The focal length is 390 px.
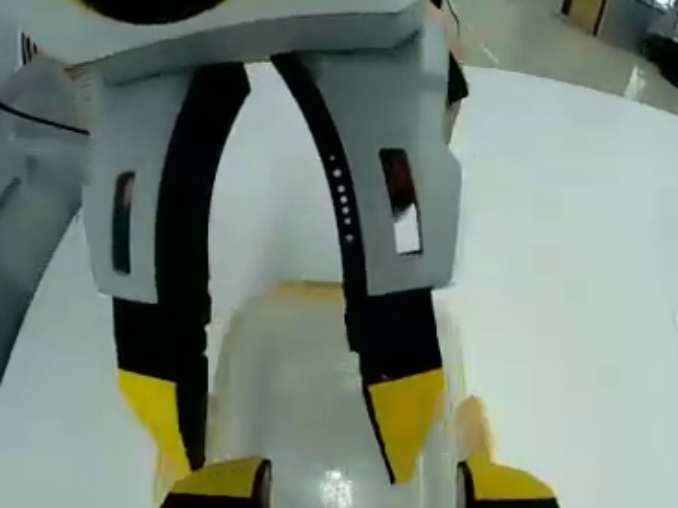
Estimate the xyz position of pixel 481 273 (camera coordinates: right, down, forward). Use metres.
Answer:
(0.108, 0.014, 0.280)

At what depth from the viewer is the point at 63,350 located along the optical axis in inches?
9.54

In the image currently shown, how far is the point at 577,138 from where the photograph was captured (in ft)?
1.36

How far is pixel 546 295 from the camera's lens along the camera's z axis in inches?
10.43

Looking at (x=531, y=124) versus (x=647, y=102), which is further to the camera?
(x=647, y=102)

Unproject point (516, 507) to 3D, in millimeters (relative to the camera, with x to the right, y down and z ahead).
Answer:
(42, 60, 71)

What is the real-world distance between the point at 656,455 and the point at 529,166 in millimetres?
304

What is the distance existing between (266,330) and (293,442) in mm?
79

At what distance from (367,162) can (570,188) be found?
353 mm

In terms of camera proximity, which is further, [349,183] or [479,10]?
[479,10]

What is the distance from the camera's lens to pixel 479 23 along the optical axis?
3232 mm

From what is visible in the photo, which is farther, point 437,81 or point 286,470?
point 286,470

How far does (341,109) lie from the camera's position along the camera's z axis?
3.29 inches

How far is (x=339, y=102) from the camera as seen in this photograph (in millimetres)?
83

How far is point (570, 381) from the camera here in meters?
0.22

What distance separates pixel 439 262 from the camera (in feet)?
0.30

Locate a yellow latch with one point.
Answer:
[476,437]

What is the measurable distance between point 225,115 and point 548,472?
0.808ft
